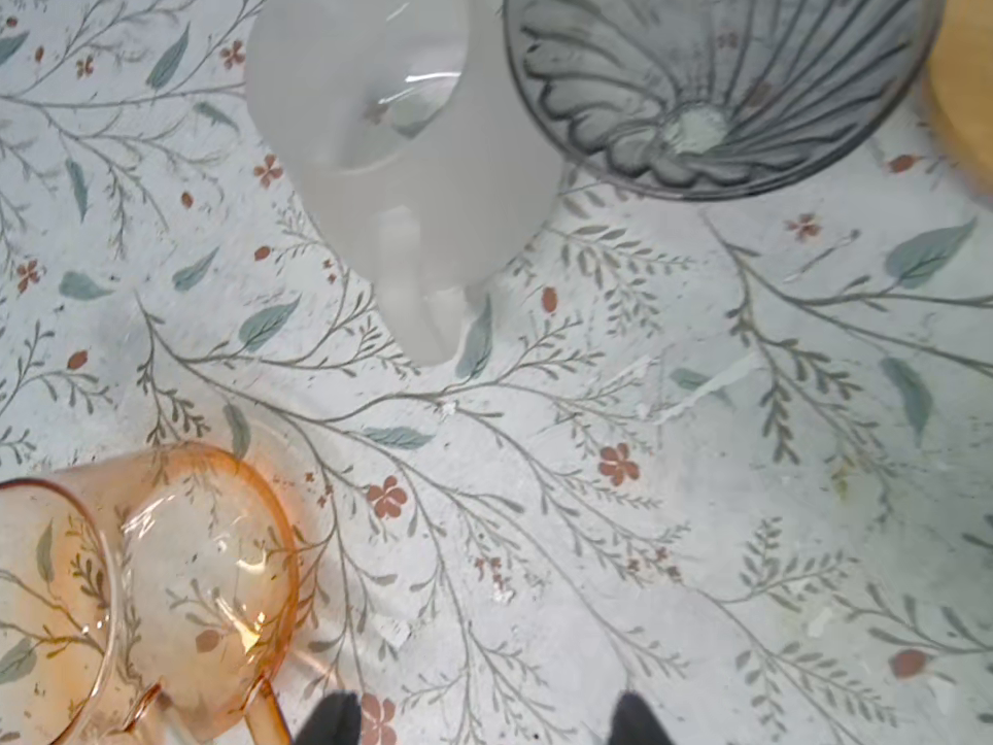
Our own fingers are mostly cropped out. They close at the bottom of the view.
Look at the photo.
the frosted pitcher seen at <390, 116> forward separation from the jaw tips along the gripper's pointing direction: 24 centimetres
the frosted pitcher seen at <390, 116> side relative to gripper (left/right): left
